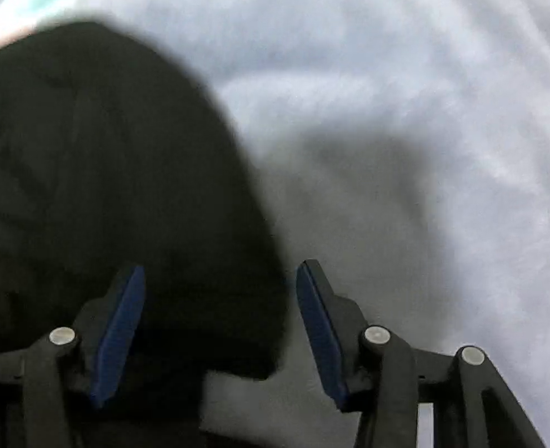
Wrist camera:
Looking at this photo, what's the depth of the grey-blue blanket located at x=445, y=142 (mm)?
220 mm from the camera.

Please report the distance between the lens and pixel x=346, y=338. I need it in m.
It's about 0.087 m away.

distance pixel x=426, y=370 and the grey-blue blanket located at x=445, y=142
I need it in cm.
Around 18.9 cm.

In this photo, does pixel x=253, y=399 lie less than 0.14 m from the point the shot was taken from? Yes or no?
no

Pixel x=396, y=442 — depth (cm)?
I'd estimate 5.3 cm.

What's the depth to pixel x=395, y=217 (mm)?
Somewhere near 212 mm.

